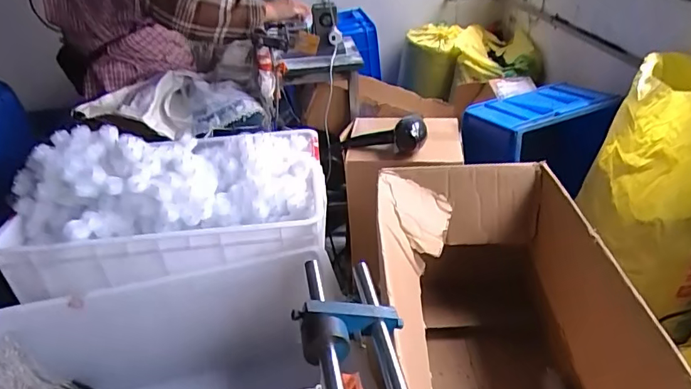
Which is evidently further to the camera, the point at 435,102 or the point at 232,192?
the point at 435,102

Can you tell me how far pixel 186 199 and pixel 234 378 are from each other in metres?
0.369

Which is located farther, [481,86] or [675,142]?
[481,86]

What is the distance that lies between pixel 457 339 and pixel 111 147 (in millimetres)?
799

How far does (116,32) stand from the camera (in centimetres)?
130.5

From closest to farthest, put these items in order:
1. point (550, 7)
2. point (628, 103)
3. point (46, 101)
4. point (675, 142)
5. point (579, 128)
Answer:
point (675, 142), point (628, 103), point (579, 128), point (46, 101), point (550, 7)

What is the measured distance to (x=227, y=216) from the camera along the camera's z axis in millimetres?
988

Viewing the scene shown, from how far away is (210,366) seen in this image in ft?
3.209

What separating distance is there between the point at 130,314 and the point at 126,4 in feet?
2.532

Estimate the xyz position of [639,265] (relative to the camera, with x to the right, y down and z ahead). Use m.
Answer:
(0.601, 0.144, 0.995)

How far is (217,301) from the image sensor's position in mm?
934

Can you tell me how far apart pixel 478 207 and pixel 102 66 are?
42.24 inches

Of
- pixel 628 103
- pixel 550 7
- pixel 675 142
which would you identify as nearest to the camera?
pixel 675 142

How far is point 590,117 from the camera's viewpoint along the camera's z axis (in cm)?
128.4

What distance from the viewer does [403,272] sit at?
701 millimetres

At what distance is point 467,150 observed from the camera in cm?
137.1

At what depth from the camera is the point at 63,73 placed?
148.2cm

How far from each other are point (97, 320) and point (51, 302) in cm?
8.4

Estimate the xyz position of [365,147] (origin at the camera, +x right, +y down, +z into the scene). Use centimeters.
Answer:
(5.3, -12.4, 130.6)

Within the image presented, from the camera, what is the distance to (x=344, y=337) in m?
0.395

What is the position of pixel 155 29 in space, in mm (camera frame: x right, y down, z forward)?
(-535, -464, 1395)

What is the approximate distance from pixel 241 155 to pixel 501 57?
1.478 m

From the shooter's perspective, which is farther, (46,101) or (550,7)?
(550,7)
